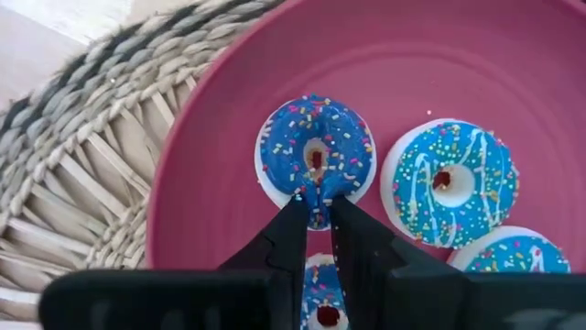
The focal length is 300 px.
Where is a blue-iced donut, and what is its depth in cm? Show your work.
Location: (449, 174)
Edge pixels: (387, 155), (508, 211)
Apparent size = sqrt((508 - 387)^2 + (211 - 155)^2) = 133 px
True size: about 4.8 cm
Depth = focal length * true size / apparent size = 300 * 4.8 / 133 = 10.8 cm
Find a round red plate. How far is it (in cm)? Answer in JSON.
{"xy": [477, 60], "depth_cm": 10.9}
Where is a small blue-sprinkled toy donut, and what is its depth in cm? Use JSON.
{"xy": [515, 250], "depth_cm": 11.0}
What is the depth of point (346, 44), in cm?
10.9
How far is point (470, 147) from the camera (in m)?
0.105
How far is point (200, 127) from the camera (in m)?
0.104
